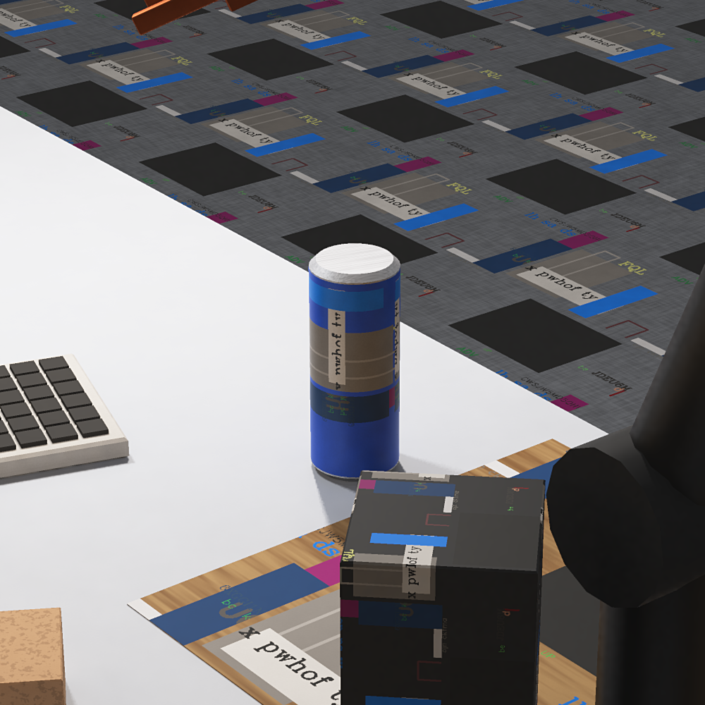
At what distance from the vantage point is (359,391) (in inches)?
54.54

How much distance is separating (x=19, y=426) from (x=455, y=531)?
0.570 metres

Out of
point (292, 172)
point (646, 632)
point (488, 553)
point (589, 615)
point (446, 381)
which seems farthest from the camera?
point (292, 172)

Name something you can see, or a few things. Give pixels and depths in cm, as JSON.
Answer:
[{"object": "can", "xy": [354, 360], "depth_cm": 137.7}]

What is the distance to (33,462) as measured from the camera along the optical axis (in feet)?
4.658

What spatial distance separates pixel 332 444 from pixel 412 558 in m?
0.497

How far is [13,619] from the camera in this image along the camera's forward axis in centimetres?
119.3

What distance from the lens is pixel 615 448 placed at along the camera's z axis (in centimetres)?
95.6

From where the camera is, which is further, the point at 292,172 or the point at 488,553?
the point at 292,172

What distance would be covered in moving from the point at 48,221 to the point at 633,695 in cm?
89.0

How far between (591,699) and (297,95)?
299.5 cm

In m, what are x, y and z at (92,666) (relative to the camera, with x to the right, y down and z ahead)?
(-0.135, 0.162, 1.234)

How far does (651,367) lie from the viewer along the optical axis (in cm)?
314.1

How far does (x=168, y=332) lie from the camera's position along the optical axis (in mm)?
1607

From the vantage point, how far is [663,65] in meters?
4.268

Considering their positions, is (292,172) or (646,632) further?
(292,172)

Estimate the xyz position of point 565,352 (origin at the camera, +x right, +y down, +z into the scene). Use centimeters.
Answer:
(28.3, 0.0, 318.3)

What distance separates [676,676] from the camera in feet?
3.258
